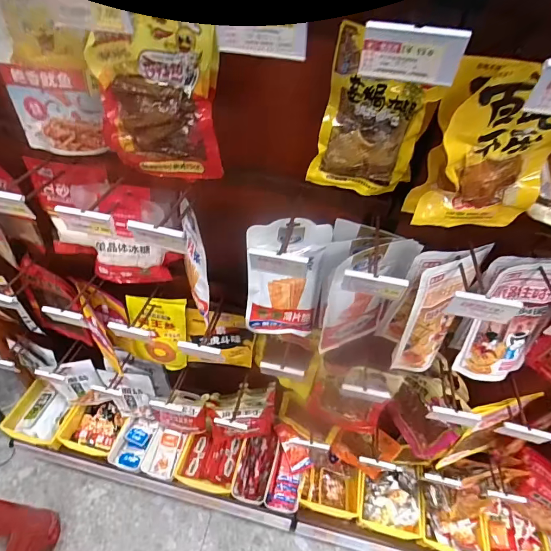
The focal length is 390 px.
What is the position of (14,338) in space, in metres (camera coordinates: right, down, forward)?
(-0.739, 0.178, 1.119)

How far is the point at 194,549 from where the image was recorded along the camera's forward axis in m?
1.23

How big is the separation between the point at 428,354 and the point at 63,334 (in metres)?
0.89

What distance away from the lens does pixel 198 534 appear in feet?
4.10

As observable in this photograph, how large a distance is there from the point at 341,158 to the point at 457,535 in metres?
1.12

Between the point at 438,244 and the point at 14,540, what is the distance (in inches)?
51.30

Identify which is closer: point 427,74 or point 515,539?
point 427,74

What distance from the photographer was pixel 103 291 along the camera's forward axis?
0.87 metres

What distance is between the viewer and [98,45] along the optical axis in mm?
479

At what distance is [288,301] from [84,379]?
70.6 centimetres

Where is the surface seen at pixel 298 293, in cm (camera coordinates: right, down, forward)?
(4.3, 3.3, 73.4)

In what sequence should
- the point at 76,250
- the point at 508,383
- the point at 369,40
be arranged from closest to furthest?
the point at 369,40 < the point at 508,383 < the point at 76,250

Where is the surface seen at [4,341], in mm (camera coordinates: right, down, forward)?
(-766, 186, 1116)

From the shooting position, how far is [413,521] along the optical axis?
112.2cm

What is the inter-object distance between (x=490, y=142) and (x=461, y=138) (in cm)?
4.0

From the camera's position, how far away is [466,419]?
2.292 feet

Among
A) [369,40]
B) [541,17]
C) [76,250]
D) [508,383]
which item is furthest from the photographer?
[76,250]

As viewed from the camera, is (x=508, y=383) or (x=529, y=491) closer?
(x=508, y=383)

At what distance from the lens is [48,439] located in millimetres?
1196

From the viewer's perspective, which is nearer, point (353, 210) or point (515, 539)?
point (353, 210)

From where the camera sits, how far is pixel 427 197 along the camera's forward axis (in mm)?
508

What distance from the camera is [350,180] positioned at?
0.60 meters

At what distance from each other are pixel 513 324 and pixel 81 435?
1.25 m
